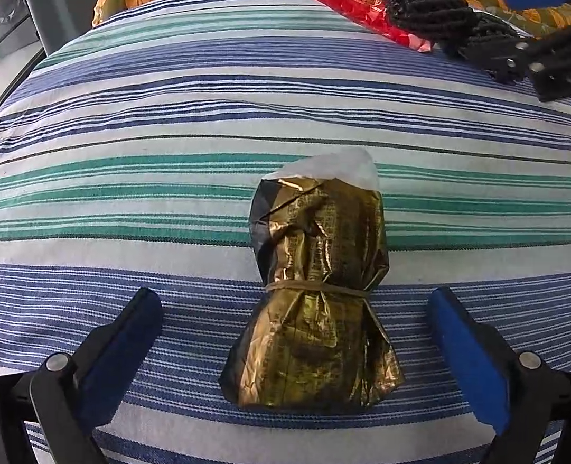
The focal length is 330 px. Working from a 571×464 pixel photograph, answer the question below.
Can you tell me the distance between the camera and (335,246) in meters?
0.095

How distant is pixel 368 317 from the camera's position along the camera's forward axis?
3.71 inches

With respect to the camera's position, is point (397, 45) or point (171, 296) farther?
point (397, 45)

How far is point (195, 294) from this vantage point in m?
0.117

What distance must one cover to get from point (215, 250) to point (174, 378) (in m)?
0.053

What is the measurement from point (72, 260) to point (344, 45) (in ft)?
0.741

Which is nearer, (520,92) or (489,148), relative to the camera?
(489,148)

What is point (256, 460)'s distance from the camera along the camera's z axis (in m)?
0.087

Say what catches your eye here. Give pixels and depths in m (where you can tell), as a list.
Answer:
- nets (433, 10)
- gold foil bag (317, 301): 0.090 m
- striped cloth (138, 148): 0.157 m

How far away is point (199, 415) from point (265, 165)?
110mm

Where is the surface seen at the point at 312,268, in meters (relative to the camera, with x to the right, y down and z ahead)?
(0.008, 0.011, 0.094)

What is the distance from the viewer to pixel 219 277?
121 millimetres

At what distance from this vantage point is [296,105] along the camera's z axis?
17.2 centimetres

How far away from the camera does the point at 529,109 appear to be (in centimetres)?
17.8

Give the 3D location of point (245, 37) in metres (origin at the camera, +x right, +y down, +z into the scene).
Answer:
(-0.033, -0.151, 0.219)

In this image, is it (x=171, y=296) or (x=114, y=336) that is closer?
(x=114, y=336)

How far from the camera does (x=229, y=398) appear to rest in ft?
0.274

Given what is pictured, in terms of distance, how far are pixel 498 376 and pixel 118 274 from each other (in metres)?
0.137
